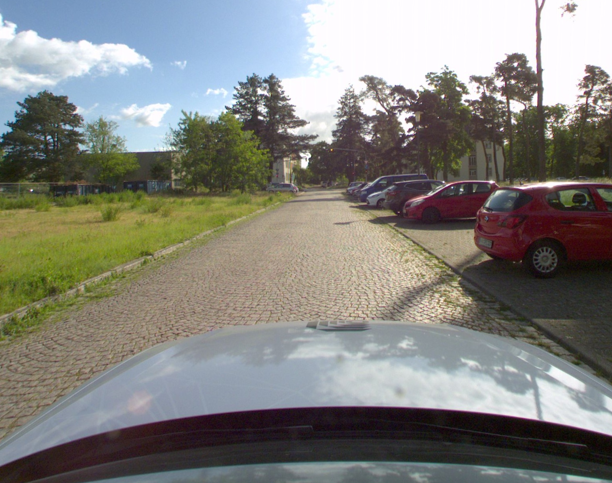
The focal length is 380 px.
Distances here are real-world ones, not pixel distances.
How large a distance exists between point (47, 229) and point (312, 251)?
11.3 metres

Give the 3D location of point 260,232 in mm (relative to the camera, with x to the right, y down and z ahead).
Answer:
(-1410, -323, 12444)

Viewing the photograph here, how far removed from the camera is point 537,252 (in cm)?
586

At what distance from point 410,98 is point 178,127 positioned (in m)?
28.8

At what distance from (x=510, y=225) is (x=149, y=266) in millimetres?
6885

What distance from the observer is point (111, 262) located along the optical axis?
25.2 ft

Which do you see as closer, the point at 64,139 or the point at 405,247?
the point at 405,247

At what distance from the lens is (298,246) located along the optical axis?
940 cm

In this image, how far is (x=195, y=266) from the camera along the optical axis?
7.81m

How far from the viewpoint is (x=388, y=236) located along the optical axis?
432 inches

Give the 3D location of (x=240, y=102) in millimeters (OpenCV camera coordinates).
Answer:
(-11497, -24332, 65480)

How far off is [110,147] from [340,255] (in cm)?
7612

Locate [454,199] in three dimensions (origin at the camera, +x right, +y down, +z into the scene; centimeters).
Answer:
(532, -147, 1323)

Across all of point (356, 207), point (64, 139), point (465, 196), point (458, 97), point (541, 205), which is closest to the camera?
point (541, 205)

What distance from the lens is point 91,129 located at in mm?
69926

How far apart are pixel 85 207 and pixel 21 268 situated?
22.5 meters

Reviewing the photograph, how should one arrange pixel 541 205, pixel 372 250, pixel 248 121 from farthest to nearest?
1. pixel 248 121
2. pixel 372 250
3. pixel 541 205

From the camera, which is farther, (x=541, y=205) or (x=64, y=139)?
(x=64, y=139)

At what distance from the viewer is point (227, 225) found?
14907 mm

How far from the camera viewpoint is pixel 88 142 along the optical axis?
68530 millimetres

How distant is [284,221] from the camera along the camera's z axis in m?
15.4

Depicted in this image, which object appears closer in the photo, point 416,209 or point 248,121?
point 416,209

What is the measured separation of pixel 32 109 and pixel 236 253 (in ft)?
251
